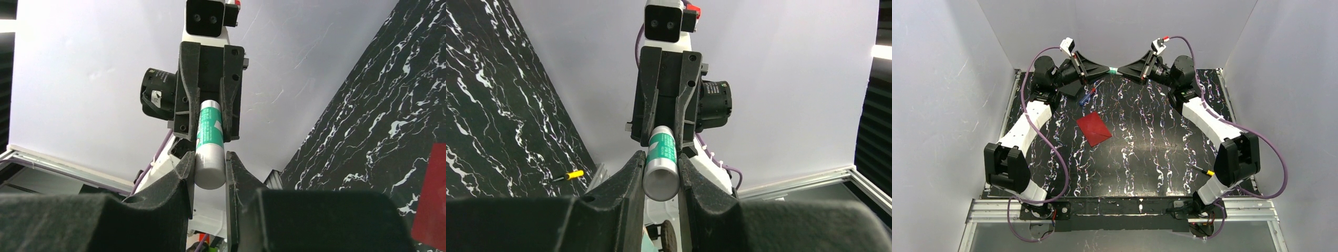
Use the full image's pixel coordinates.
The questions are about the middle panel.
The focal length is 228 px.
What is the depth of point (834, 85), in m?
0.711
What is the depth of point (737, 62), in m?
0.698
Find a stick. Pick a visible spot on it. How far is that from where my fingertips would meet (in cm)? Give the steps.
Where the fingertips would meet: at (660, 155), depth ≈ 14.9 cm
Stick: at (660, 173), depth ≈ 11.4 cm
Ahead = object depth - fingertip depth = 11.4 - 14.9 = -3.5 cm
Right of the fingertips ≈ 0.0 cm
Down from the fingertips ≈ 0.5 cm
Total distance = sqrt(ahead^2 + right^2 + down^2) = sqrt((-3.5)^2 + 0.0^2 + 0.5^2) = 3.5 cm
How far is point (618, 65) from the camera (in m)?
0.736
